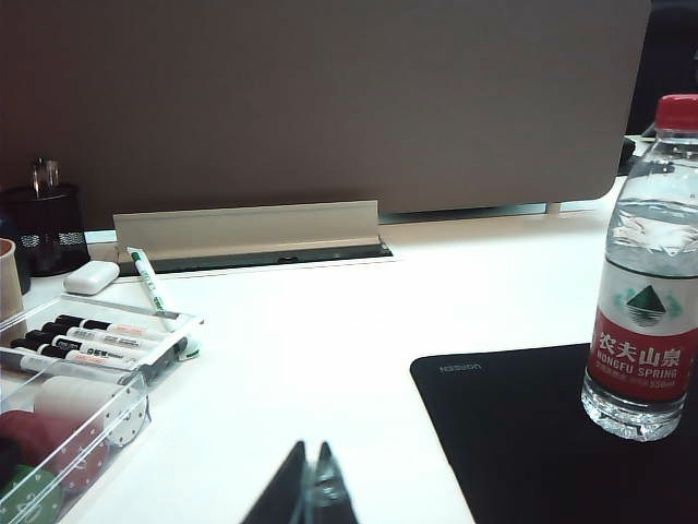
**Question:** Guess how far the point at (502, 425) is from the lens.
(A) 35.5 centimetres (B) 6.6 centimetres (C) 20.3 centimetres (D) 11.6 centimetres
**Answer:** A

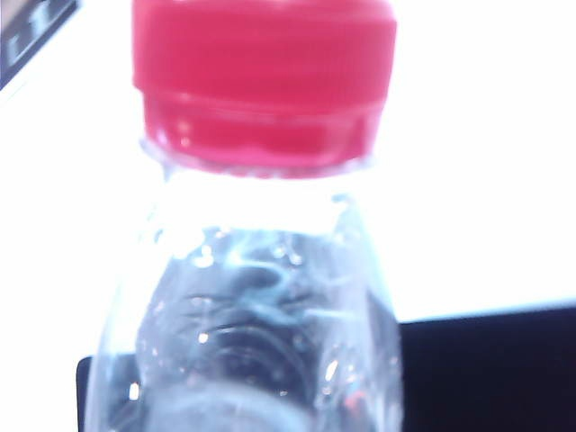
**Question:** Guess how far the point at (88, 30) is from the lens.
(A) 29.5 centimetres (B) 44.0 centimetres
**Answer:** A

